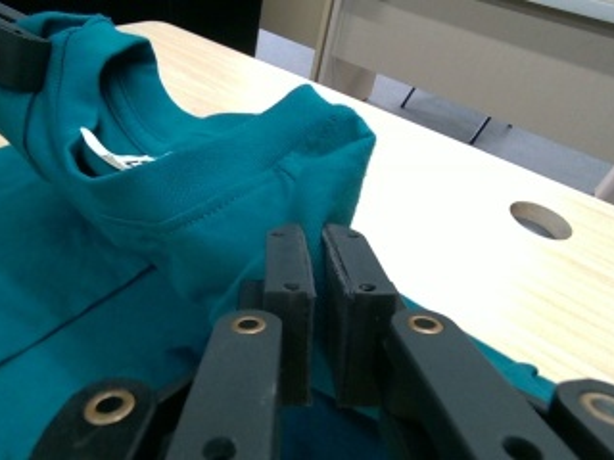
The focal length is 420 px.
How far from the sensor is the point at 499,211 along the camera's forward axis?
35.8cm

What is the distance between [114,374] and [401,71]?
1.66 metres

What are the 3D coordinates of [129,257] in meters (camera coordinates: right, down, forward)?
(-0.101, 0.016, 0.230)

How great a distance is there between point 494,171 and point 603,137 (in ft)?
4.11

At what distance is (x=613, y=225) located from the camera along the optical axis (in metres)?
0.38

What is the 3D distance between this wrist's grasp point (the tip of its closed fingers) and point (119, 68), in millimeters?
134

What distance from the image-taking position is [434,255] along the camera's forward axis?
11.70 inches

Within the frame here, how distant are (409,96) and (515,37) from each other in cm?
101.3

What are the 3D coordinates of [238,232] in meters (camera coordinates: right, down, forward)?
(-0.017, 0.001, 0.105)

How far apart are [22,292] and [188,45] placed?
1.401 ft

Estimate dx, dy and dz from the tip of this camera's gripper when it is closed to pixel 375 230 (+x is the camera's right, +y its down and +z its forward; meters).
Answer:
(0.049, -0.006, 0.193)

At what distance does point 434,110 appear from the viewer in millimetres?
2368

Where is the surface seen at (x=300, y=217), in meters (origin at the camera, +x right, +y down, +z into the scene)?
(-0.002, -0.003, 0.103)

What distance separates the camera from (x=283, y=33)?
1.80 meters

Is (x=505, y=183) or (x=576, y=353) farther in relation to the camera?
(x=505, y=183)

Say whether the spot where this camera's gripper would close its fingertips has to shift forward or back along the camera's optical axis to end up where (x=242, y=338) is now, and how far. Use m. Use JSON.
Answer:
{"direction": "back", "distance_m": 0.053}

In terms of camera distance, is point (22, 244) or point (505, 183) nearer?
point (22, 244)

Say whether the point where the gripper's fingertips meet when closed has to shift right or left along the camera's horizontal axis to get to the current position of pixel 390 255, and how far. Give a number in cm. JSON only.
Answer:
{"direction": "right", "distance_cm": 5.6}

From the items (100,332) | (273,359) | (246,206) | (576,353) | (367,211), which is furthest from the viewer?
(367,211)

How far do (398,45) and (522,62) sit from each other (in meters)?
0.42

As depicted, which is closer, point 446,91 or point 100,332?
point 100,332

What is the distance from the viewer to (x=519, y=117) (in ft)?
4.91

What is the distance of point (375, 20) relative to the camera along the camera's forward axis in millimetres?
1569

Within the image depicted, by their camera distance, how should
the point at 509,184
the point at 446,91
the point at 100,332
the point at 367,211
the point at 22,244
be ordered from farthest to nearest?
the point at 446,91 > the point at 509,184 > the point at 367,211 > the point at 22,244 > the point at 100,332

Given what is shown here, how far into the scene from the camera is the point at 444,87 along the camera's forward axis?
1.58 metres

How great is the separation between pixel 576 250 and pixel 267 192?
0.32 meters

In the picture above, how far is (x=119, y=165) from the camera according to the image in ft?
0.49
